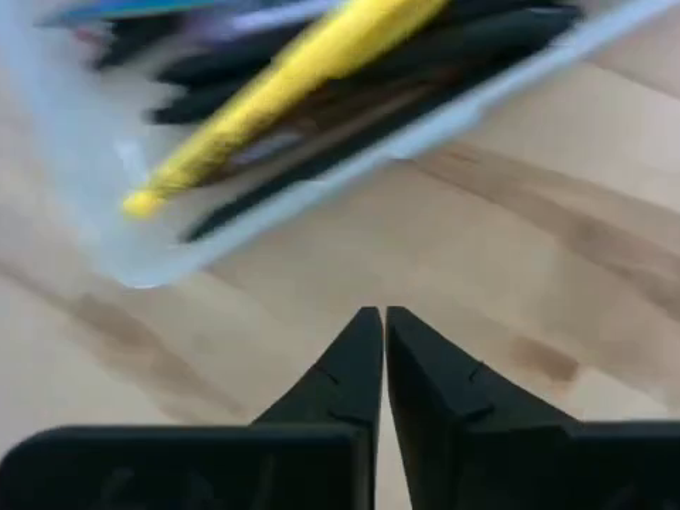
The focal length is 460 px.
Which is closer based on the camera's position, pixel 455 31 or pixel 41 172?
pixel 455 31

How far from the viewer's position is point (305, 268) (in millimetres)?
175

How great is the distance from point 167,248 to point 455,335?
4.66 inches

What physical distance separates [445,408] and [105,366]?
6.85 inches

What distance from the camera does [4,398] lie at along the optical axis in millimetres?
204

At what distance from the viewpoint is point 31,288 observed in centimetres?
20.2

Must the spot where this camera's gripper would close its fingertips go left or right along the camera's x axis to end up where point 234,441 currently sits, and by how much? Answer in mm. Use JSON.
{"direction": "left", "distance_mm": 20}

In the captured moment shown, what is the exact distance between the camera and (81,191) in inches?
7.79

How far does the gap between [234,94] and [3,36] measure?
122 mm

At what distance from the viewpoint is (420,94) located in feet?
0.539

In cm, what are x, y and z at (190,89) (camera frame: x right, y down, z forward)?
(-5.8, -6.4, 18.0)

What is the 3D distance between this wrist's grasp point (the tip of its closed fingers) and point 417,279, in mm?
59

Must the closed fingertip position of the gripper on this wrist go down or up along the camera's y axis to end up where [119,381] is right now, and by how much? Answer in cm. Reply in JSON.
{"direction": "down", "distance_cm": 3.4}

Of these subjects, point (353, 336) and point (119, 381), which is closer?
point (353, 336)

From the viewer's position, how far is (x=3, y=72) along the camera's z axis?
0.206 meters

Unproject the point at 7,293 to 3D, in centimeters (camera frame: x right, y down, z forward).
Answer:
(-14.6, 1.7, 20.4)

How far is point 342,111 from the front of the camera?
171 mm

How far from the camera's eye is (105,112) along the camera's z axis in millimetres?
196

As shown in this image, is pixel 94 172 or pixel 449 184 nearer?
pixel 449 184

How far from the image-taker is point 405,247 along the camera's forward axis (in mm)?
166

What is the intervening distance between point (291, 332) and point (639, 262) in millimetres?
124

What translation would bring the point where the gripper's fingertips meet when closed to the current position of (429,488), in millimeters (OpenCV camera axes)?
(2, 19, -35)

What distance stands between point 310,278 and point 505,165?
0.264ft

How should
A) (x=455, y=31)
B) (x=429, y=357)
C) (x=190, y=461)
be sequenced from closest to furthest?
(x=190, y=461), (x=429, y=357), (x=455, y=31)

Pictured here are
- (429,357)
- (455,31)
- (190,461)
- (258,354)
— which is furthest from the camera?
(258,354)

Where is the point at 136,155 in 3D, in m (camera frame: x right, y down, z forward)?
(-0.084, -0.041, 0.193)

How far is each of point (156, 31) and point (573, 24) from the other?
0.150 metres
